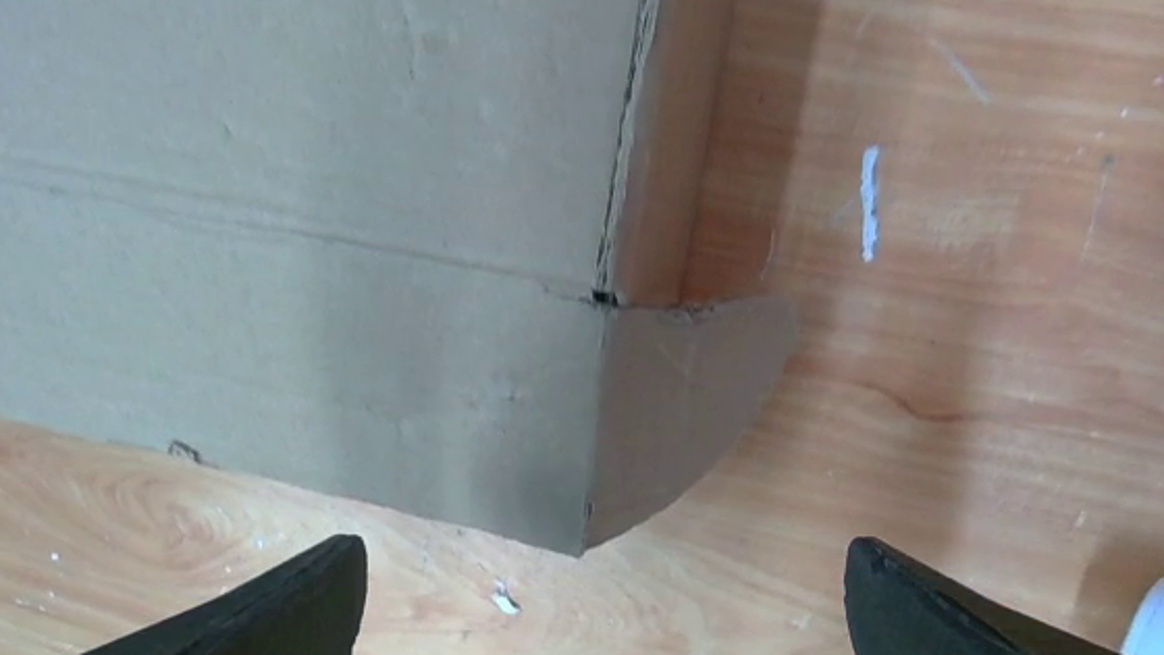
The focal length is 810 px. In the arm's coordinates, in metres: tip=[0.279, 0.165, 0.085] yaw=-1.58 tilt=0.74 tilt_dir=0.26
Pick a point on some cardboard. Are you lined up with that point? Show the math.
Cardboard: at (331, 223)
Where the gripper would land if lowered vertically: (601, 527)
Gap right in the picture ≈ -0.053 m
Gap up in the picture ≈ 0.062 m
Picture right, in the arm's axes = (cos(yaw), sin(yaw)) = (cos(-1.58), sin(-1.58)) = (-0.009, -1.000)
Picture up, in the arm's axes = (-sin(yaw), cos(yaw)) = (1.000, -0.009)
Move = gap right · picture right + gap up · picture up = -0.053 · (-0.009, -1.000) + 0.062 · (1.000, -0.009) = (0.062, 0.052) m
Target = tip + move = (0.279, 0.165) + (0.062, 0.052) = (0.341, 0.217) m
Distance to move = √(0.062² + 0.052²) = 0.081 m
Lined up (within 0.02 m)? 0.081 ≥ 0.02, so no
